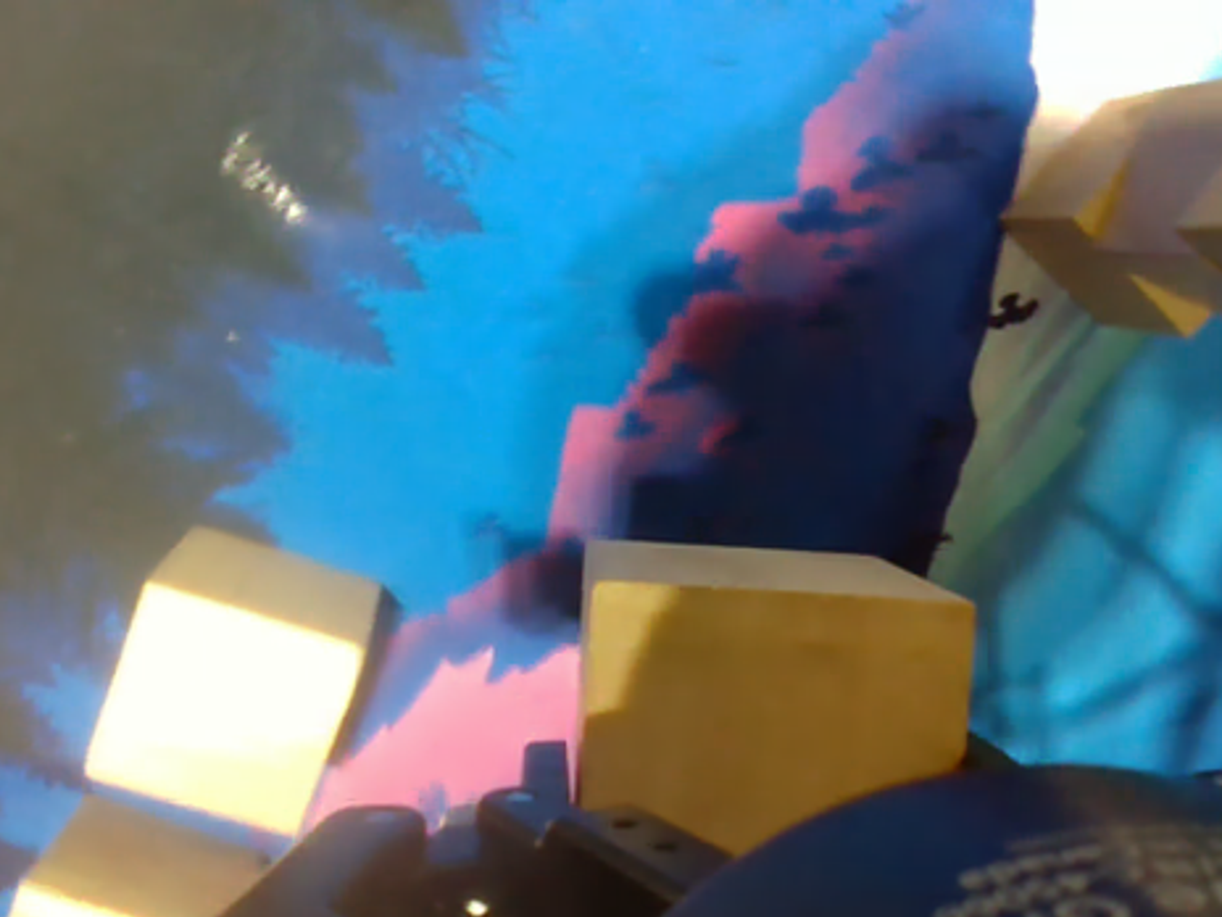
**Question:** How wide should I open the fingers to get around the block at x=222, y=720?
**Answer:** About 6.2 centimetres.

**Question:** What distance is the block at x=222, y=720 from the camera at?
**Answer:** About 32.4 centimetres.

